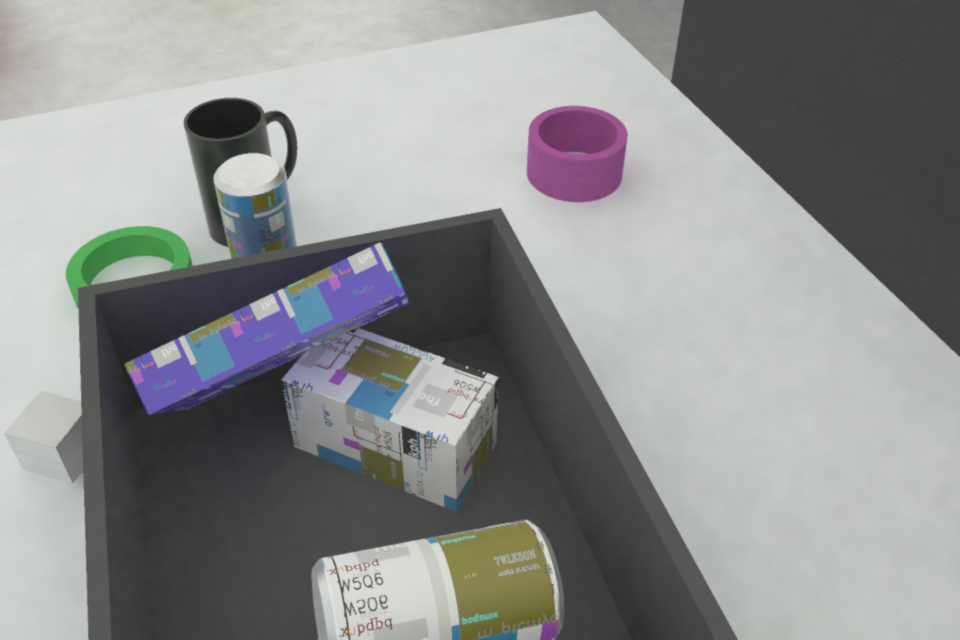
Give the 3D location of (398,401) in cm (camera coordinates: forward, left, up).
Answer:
(63.5, 5.4, -5.4)

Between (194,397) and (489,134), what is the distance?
19.45 inches

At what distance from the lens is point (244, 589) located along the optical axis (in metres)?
0.617

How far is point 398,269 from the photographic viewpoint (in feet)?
2.332

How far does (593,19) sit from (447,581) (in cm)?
87.9

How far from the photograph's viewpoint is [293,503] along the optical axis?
66.5 centimetres

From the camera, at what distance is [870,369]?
765mm

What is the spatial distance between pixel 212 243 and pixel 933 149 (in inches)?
26.99

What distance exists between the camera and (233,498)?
0.667 m

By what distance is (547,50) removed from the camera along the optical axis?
1131 millimetres

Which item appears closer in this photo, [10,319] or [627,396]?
[627,396]

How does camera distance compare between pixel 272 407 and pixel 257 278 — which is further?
pixel 272 407

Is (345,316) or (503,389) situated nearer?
(345,316)

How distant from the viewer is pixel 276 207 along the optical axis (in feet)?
2.380

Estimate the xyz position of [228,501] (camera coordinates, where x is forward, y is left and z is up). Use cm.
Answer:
(66.5, 17.3, -12.5)

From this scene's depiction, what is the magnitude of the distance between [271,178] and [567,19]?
0.601 metres

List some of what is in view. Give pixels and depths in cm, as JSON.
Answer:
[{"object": "box", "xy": [268, 332], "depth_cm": 59.3}]

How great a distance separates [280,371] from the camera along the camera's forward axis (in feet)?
2.440
